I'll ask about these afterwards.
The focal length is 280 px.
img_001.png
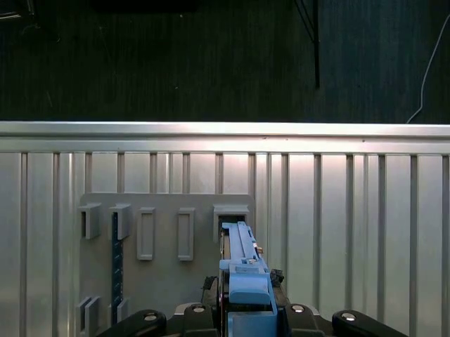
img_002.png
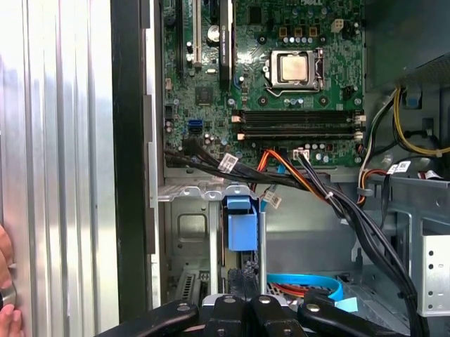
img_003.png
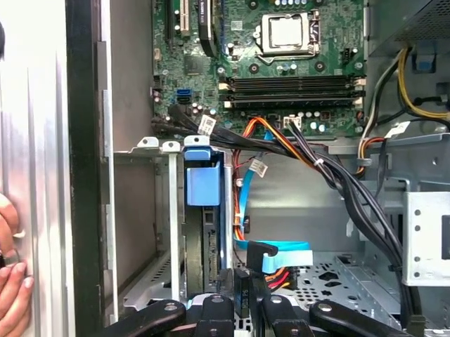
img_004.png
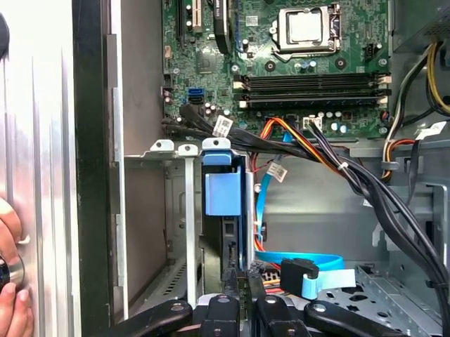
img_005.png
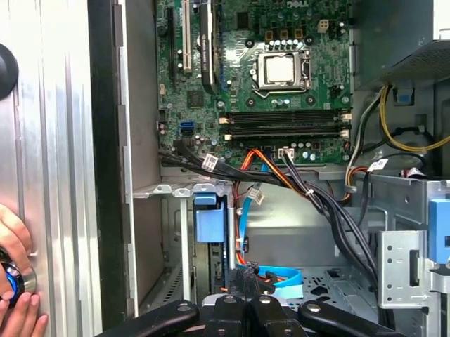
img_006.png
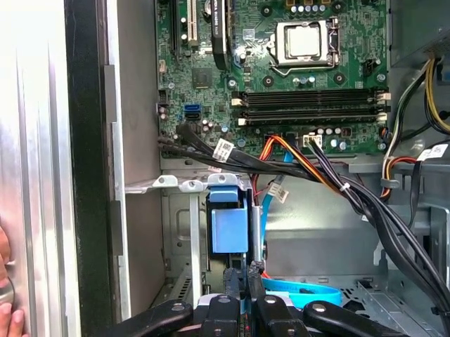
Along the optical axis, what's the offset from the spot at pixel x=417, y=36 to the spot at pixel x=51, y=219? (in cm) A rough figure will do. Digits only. 8
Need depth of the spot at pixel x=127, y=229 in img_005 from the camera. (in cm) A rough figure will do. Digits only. 22
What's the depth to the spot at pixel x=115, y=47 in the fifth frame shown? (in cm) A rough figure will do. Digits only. 21
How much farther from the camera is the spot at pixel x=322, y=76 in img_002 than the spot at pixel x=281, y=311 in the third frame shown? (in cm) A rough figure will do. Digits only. 24
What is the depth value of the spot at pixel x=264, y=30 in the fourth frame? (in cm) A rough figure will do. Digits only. 30
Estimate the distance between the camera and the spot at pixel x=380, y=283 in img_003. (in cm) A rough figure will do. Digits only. 27
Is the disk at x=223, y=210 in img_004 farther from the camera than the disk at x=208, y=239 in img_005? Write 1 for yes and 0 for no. 0
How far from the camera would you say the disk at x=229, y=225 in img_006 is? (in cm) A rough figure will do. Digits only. 17
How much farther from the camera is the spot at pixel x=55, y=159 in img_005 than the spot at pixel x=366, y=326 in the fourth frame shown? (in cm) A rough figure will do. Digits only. 30
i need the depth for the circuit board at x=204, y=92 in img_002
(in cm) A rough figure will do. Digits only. 33
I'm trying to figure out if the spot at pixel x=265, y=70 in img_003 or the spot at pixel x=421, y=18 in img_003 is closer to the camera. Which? spot at pixel x=421, y=18 in img_003
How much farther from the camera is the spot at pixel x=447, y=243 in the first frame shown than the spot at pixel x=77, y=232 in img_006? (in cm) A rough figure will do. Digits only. 19
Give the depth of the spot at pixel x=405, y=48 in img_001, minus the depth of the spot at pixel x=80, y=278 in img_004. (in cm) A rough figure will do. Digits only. 101
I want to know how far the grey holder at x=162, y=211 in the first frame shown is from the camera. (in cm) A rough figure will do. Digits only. 33
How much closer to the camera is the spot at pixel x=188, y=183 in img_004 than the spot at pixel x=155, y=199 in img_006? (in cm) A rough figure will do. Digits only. 12
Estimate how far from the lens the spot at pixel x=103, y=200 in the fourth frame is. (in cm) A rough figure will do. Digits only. 16
